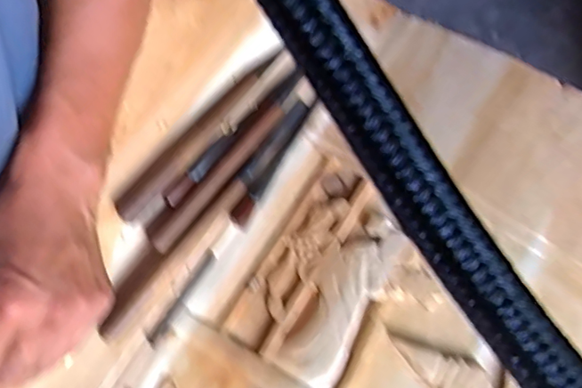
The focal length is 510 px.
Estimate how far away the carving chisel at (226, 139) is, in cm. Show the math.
Edges: (284, 84), (165, 204)
Actual size ≈ 14.2 cm
Apparent size = √((284 - 165)² + (204 - 84)²) = 169 px
Depth = focal length · actual size / apparent size = 510 · 14.2 / 169 = 42.9 cm
